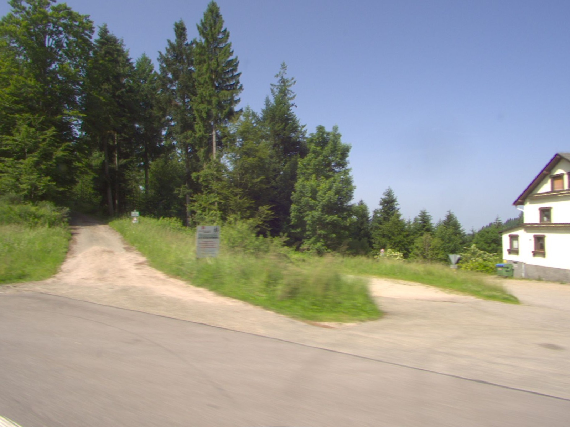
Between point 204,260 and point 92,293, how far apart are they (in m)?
3.54

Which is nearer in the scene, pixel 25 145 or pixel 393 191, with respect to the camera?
pixel 25 145

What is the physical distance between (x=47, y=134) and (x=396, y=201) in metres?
55.0

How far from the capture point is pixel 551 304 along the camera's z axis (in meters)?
18.9

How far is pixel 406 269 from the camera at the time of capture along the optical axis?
2779 cm

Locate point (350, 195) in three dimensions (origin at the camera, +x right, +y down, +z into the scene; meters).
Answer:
(6.66, -1.73, 35.91)

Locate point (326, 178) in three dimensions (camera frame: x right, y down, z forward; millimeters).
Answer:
(4100, -3412, 35211)

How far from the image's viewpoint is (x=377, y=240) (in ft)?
220

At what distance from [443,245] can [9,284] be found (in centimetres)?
5904

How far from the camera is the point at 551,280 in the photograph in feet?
102

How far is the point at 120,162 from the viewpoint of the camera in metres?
53.2

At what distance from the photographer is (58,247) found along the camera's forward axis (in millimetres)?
16974

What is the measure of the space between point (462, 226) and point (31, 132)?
67.1 metres

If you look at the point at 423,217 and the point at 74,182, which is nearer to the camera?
the point at 74,182

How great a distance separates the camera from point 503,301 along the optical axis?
1876 cm

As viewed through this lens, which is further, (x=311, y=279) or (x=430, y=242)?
(x=430, y=242)

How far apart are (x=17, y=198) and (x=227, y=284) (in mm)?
26719

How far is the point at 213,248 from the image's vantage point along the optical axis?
1342cm

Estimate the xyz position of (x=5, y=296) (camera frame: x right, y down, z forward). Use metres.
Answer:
(-6.10, 1.74, 7.47)

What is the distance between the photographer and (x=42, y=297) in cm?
754

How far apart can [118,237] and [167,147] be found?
22098 millimetres

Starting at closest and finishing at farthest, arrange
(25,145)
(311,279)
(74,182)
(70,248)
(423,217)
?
(311,279) → (70,248) → (25,145) → (74,182) → (423,217)

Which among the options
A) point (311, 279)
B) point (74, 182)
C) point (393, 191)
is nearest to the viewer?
point (311, 279)
